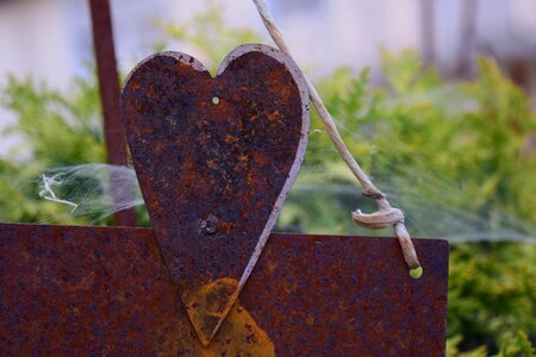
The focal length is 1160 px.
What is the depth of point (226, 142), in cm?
46.3
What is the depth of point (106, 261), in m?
0.464
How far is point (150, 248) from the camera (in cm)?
46.4
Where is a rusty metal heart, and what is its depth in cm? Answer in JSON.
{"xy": [214, 164], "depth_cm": 46.4}
